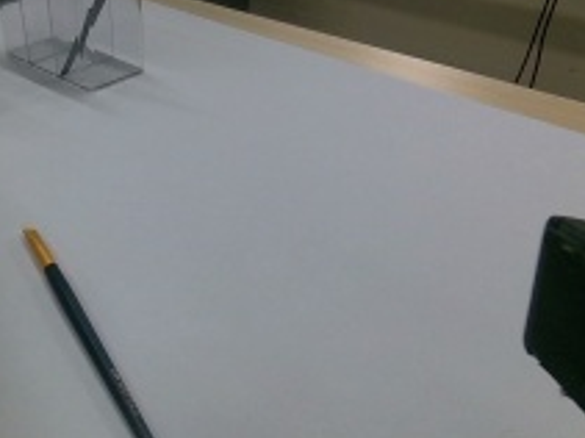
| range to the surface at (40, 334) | 243 millimeters |
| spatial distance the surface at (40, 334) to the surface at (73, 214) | 88 millimeters |
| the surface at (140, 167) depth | 358 millimeters |
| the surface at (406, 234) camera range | 322 millimeters |
